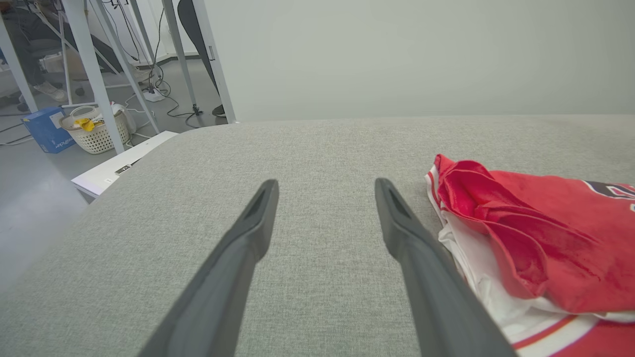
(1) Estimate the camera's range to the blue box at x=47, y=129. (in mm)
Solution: 1024 mm
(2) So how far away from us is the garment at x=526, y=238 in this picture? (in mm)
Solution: 144 mm
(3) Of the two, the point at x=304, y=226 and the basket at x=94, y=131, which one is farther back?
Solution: the basket at x=94, y=131
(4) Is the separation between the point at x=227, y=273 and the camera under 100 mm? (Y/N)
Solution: Y
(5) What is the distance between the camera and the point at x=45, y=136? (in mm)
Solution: 1030 mm
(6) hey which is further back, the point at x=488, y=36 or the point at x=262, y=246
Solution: the point at x=488, y=36
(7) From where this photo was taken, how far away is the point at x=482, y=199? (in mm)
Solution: 191 mm
